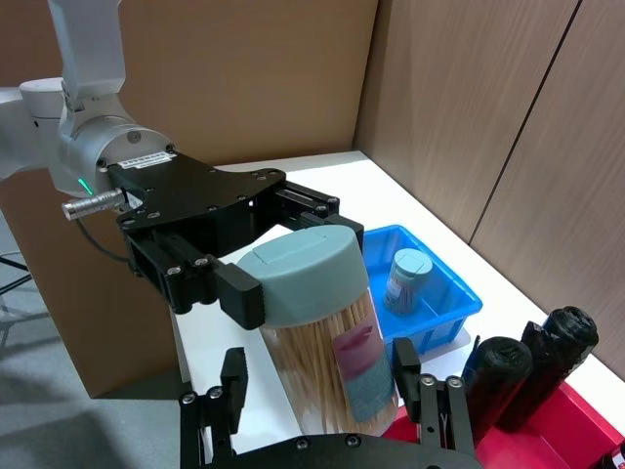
Q1. Say how much deeper the spot at (x=91, y=159) sits than the spot at (x=227, y=424).
(1) 3.7 inches
(2) 17.9 inches
(3) 8.2 inches
(4) 39.1 inches
A1. (1) 3.7 inches

Q2. Of the two, the spot at (x=189, y=288) and the spot at (x=86, y=85), which is closest to the camera?
(1) the spot at (x=189, y=288)
(2) the spot at (x=86, y=85)
A2. (1) the spot at (x=189, y=288)

Q3. How distant is the spot at (x=86, y=85) from the spot at (x=189, y=288)?
(1) 6.6 inches
(2) 11.6 inches
(3) 3.7 inches
(4) 20.5 inches
A3. (1) 6.6 inches

